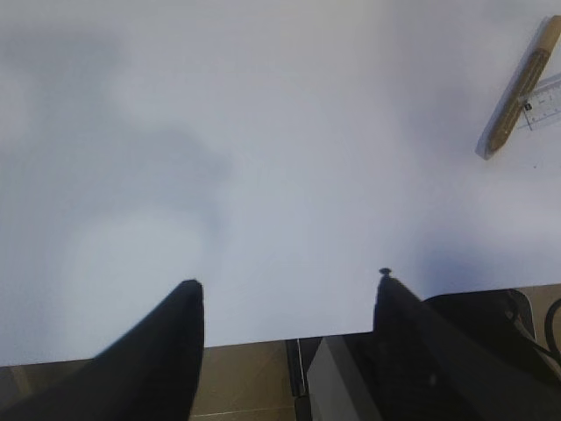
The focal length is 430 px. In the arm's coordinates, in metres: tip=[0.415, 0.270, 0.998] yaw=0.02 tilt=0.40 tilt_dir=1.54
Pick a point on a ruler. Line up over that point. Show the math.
Ruler: pixel (540, 104)
Where the gripper would land: (278, 244)
Error right in the picture ≈ 0.216 m
Error up in the picture ≈ 0.116 m
Picture right, in the arm's axes = (cos(yaw), sin(yaw)) = (cos(0.02), sin(0.02)) = (1.000, 0.020)
Picture up, in the arm's axes = (-sin(yaw), cos(yaw)) = (-0.020, 1.000)
Move = error right × picture right + error up × picture up = 0.216 × (1.000, 0.020) + 0.116 × (-0.020, 1.000) = (0.214, 0.120) m
New position = tip + move = (0.415, 0.270) + (0.214, 0.120) = (0.629, 0.390) m
Length of the move = √(0.214² + 0.120²) = 0.245 m
Already lined up (within 0.02 m)? 0.245 ≥ 0.02, so no
